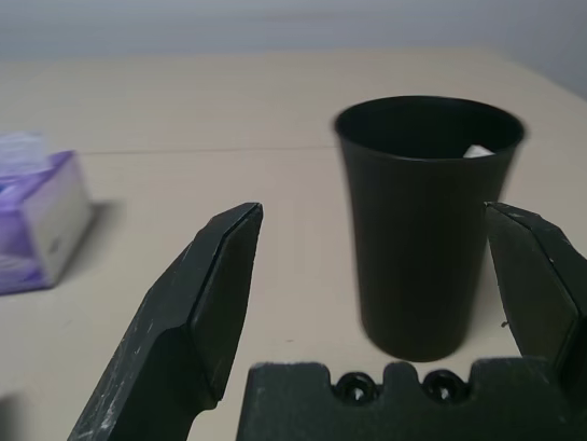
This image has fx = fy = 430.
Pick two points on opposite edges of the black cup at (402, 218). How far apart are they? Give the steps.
True size: about 13.2 cm
Endpoints: (368, 335), (438, 98)
Apparent size = sqrt((438 - 368)^2 + (335 - 98)^2) = 247 px
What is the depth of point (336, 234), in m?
0.32
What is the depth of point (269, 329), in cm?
24.1
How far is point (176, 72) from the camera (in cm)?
85.6
